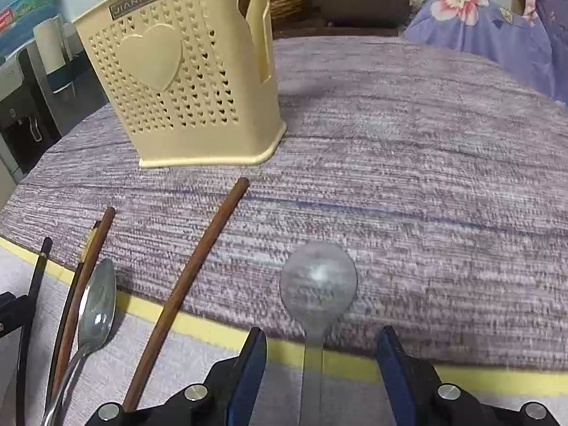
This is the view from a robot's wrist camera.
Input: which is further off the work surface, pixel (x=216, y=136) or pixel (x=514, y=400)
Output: Pixel (x=216, y=136)
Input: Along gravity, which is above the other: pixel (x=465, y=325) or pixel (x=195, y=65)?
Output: Pixel (x=195, y=65)
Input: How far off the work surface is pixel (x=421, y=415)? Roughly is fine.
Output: 4 cm
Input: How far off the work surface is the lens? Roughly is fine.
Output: 13 cm
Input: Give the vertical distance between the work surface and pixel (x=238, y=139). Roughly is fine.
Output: 2 cm
